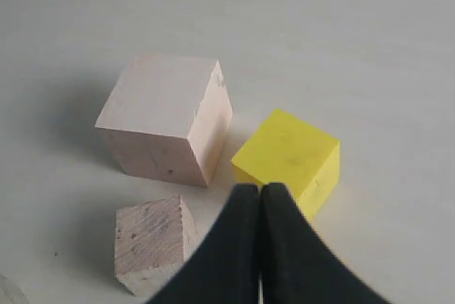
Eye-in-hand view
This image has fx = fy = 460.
Suppose wrapping paper unrolled sideways across the frame reached the small wooden cube at (166, 116) first and the yellow cube at (289, 152) second. Which edge, right or left, did it start at?
left
In standard image pixel coordinates, would the check x(the small wooden cube at (166, 116)) < x(the yellow cube at (289, 152)) pass?
yes
